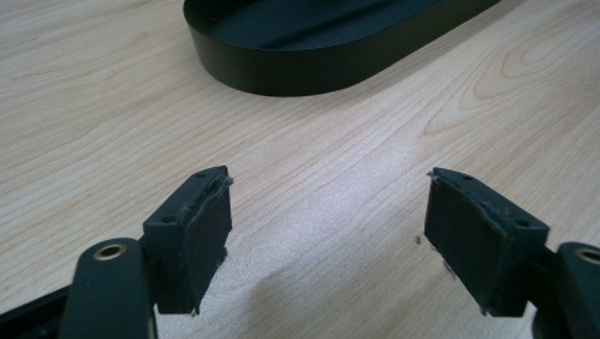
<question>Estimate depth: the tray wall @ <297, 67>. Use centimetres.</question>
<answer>17.0 centimetres or so.</answer>
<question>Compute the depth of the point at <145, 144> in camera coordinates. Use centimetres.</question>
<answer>Estimated at 16.9 centimetres.</answer>
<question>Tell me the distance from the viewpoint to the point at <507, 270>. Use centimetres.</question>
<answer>Approximately 6.7 centimetres.</answer>
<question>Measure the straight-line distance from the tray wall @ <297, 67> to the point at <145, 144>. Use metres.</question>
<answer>Straight line: 0.095 metres.</answer>
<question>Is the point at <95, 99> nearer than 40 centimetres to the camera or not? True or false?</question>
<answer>True</answer>
